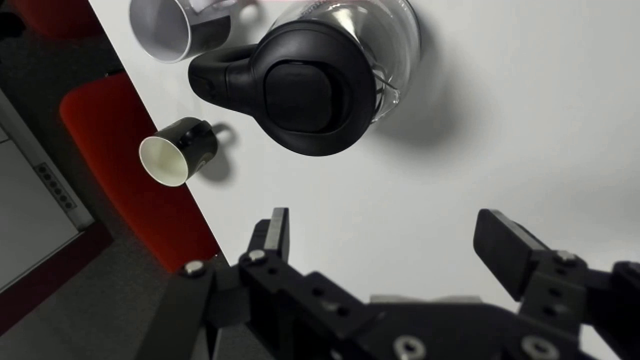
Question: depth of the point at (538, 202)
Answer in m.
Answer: 0.480m

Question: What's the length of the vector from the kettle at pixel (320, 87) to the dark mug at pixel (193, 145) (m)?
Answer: 0.340m

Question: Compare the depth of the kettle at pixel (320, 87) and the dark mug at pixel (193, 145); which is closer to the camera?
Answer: the kettle

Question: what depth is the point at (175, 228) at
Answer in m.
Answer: 0.789m

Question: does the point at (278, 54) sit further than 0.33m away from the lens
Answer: no

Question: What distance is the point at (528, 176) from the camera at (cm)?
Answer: 46.7cm

